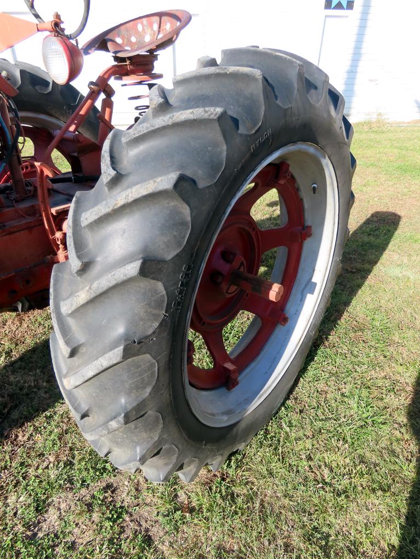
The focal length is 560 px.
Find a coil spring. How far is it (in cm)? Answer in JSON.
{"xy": [137, 97], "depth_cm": 211.3}
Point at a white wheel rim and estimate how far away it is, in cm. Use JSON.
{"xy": [298, 300], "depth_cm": 180.9}
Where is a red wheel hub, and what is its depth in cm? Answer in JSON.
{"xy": [244, 280], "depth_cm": 155.2}
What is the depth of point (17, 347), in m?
2.033
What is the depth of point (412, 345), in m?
2.033
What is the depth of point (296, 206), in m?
1.721
